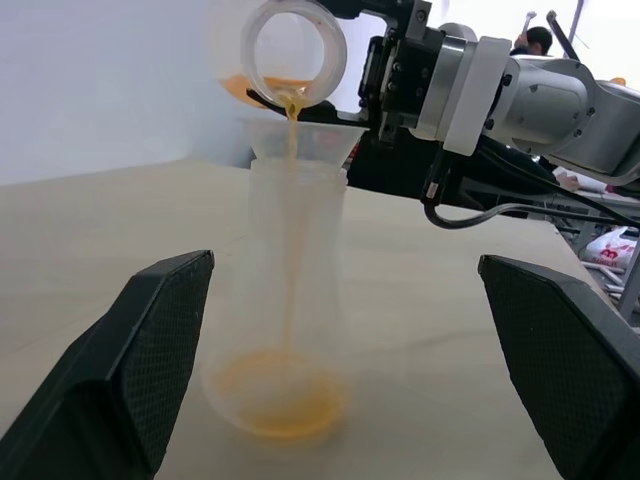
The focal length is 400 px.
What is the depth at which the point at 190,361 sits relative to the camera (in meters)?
0.084

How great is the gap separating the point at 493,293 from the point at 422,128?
0.143 metres

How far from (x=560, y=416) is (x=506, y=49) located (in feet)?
0.610

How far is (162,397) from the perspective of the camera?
0.070 metres

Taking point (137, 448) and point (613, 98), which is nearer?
point (137, 448)

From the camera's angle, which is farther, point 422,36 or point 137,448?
point 422,36

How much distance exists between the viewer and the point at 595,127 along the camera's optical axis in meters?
0.239

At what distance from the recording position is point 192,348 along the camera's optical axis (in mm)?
85

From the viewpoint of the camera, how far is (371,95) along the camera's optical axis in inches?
8.89

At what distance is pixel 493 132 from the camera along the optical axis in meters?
0.237

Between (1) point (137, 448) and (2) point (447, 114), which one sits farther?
(2) point (447, 114)

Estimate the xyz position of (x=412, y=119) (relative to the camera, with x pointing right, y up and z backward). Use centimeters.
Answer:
(5.2, 6.8, -21.8)

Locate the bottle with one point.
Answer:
(287, 299)

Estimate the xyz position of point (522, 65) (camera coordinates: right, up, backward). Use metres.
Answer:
(0.115, 0.100, -0.220)

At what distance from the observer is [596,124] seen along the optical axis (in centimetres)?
23.8

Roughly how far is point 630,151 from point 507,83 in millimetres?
101

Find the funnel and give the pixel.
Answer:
(299,138)

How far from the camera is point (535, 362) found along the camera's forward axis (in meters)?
0.076
